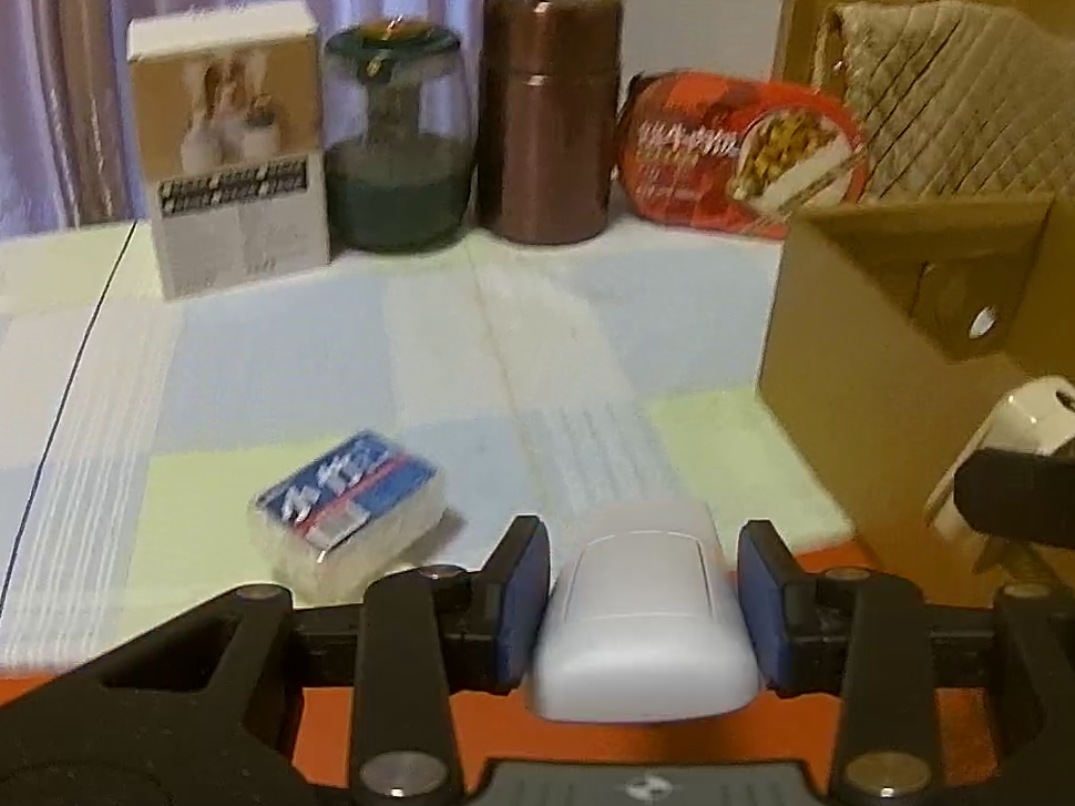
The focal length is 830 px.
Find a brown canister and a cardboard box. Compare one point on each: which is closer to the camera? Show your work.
Brown canister: at (548, 129), depth ~ 59.9 cm
Cardboard box: at (227, 109), depth ~ 47.9 cm
Depths: 47.9 < 59.9
Closer to the camera: cardboard box
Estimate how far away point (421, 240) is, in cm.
60.6
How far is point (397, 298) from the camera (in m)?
0.561
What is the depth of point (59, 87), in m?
1.116
